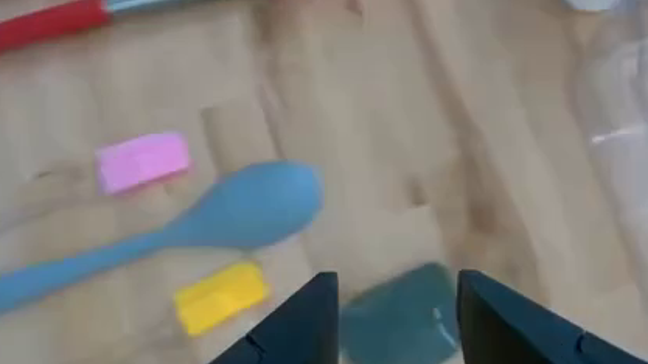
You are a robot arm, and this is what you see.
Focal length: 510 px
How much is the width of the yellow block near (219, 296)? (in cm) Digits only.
3.1
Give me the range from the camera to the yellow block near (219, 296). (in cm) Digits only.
33.1
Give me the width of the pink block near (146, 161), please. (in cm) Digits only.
3.2
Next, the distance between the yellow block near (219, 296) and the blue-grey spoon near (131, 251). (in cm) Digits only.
6.7
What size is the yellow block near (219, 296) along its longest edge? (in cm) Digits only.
6.0
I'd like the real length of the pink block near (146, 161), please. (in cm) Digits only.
6.2
